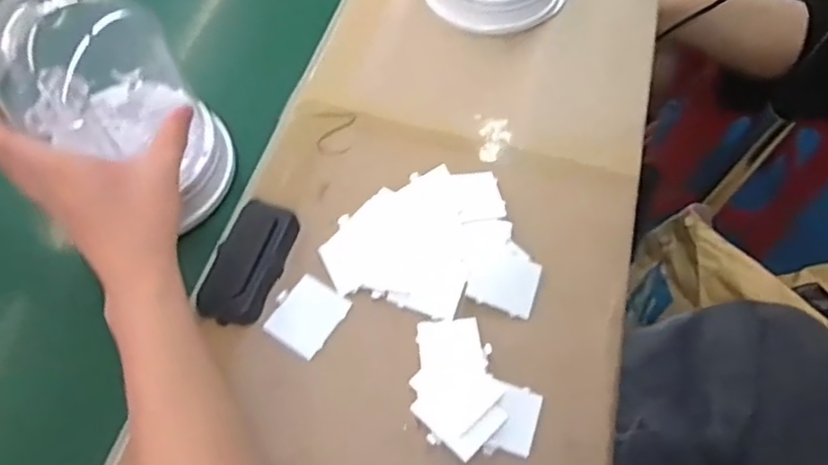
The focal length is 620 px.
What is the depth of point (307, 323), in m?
0.49
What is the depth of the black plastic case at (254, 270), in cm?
50.2
